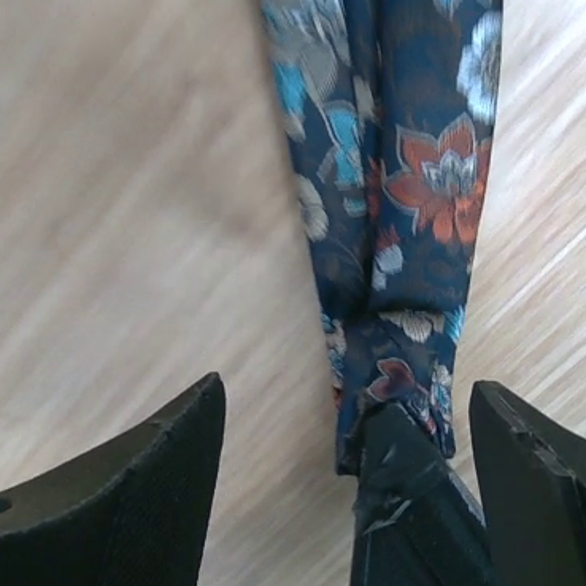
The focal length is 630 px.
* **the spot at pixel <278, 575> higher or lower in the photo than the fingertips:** lower
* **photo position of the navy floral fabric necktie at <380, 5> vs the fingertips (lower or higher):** higher
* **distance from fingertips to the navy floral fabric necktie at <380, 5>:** 0.09 meters
